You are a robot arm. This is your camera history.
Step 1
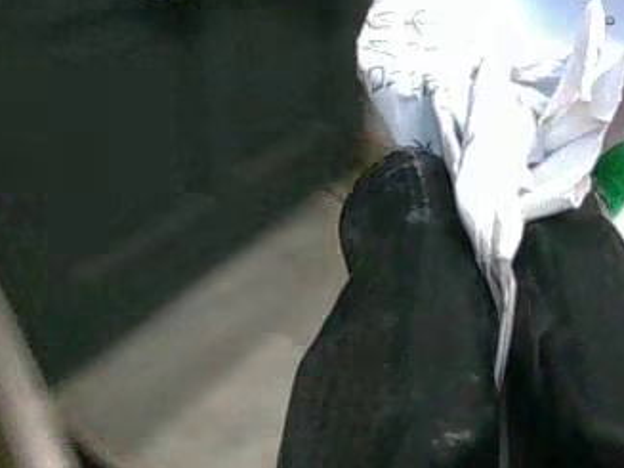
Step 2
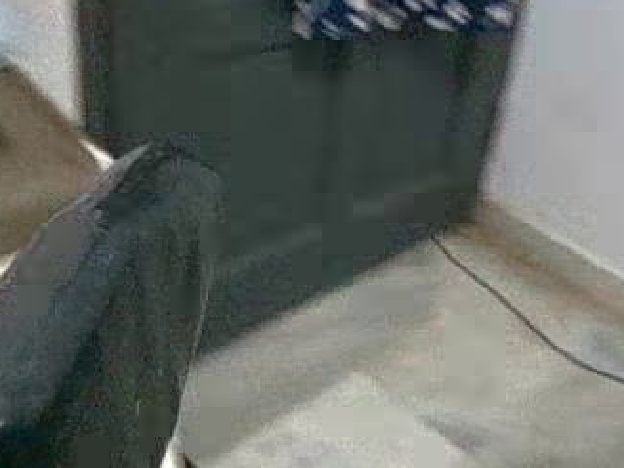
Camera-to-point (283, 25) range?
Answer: approximately 40.1 inches
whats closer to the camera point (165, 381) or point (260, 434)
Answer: point (165, 381)
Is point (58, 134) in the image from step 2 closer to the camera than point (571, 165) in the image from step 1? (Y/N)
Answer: N
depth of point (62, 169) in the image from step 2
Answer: approximately 14.3 inches
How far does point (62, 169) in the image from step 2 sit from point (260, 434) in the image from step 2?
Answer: approximately 31.9 inches
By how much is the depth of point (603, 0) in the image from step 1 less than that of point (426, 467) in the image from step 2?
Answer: 38.9 inches
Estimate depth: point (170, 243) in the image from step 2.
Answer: approximately 3.2 inches
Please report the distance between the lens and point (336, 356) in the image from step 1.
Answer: approximately 2.5 inches
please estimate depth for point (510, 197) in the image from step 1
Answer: approximately 2.8 inches
